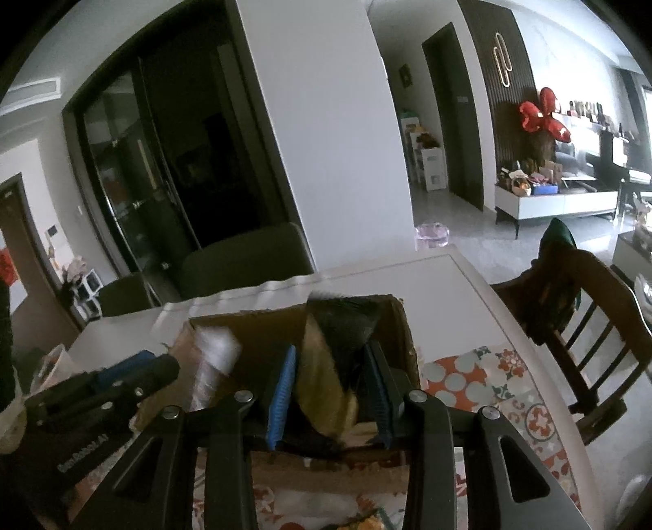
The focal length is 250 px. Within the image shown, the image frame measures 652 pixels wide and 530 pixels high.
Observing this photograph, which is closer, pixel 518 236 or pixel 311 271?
pixel 311 271

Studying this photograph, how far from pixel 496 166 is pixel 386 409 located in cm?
245.1

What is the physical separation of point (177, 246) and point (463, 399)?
5.777ft

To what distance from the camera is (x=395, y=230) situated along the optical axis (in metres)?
1.328

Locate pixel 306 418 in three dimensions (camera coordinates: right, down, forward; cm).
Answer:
(-1.1, 6.1, 10.0)

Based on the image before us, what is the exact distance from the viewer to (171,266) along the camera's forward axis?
61.83 inches

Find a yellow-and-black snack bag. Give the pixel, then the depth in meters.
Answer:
(326, 391), 0.106 meters

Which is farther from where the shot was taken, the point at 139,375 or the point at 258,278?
the point at 258,278

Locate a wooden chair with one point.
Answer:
(591, 326)

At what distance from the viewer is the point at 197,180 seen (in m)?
1.293

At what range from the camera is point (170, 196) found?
126.9 cm

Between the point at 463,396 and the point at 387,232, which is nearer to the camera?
the point at 463,396

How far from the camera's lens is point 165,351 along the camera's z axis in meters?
0.461

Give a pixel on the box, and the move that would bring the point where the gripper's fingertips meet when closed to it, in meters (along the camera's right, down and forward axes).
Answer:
(253, 326), offset (-0.079, 0.010, 0.114)

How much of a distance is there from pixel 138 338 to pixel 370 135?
48.25 inches

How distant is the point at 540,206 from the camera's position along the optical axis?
1480 mm

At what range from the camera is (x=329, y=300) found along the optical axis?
0.429 ft

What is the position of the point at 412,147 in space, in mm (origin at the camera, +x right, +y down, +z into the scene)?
(1146, -1857, 3030)

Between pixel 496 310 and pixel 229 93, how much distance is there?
154.9cm

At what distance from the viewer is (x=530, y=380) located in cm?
22.7
